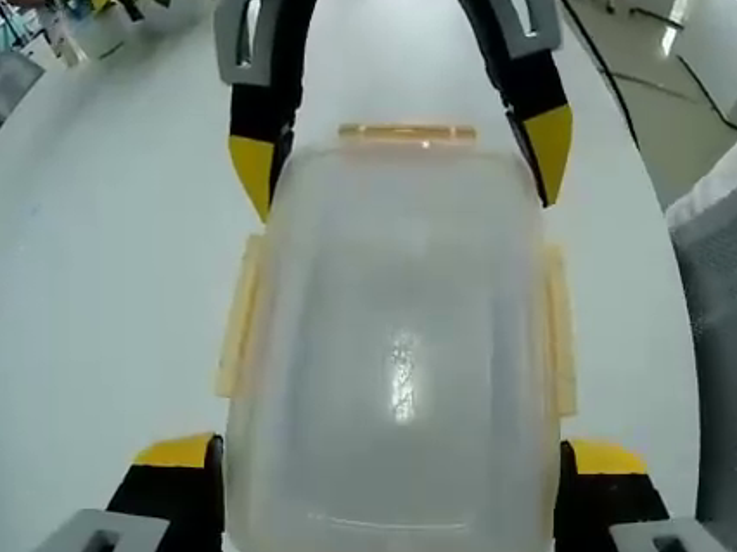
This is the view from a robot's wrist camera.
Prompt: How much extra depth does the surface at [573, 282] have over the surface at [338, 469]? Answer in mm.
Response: Close to 69 millimetres.

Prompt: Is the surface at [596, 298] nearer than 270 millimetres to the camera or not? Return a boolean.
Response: True

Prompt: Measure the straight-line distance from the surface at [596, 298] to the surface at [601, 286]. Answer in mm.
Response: 9 millimetres or so.

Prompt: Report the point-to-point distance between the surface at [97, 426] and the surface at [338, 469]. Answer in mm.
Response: Somewhere around 186 millimetres.

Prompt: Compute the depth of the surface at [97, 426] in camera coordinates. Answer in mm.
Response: 180 millimetres from the camera.

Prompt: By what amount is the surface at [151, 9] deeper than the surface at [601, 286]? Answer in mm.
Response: By about 211 millimetres.

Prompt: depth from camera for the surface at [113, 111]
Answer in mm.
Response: Estimated at 350 millimetres.

